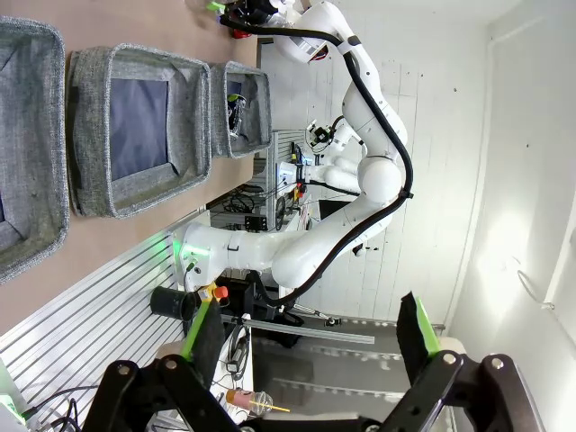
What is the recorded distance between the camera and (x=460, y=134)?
10.348 feet

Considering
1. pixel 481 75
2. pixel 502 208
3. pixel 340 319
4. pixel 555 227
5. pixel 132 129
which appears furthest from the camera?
pixel 340 319

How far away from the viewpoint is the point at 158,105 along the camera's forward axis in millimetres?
526

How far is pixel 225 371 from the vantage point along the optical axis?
108.8 cm

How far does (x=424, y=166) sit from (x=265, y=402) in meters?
3.012

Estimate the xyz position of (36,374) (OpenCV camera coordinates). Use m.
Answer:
(-0.457, 0.276, 0.409)

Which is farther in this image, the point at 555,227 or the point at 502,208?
the point at 502,208

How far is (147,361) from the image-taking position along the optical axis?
77.8 centimetres

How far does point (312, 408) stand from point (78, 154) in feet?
10.310

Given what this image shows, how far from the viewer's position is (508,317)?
7.404ft

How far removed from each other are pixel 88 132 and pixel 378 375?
3541 mm

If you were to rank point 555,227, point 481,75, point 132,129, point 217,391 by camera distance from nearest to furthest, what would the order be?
point 132,129
point 217,391
point 555,227
point 481,75

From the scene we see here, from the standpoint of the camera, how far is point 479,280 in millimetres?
2964

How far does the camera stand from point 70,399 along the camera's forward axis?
0.481 meters

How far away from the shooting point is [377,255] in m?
3.716

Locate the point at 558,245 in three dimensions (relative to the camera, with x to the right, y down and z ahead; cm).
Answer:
(184.9, 16.9, 171.5)

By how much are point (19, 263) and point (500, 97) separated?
369.4 cm

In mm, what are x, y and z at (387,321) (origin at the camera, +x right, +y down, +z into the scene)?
(1226, 1282, 3906)

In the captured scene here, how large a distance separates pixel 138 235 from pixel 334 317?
3.795m

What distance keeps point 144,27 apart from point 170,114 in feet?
0.576

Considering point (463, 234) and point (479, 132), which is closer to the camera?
point (479, 132)

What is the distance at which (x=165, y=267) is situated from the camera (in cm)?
87.3
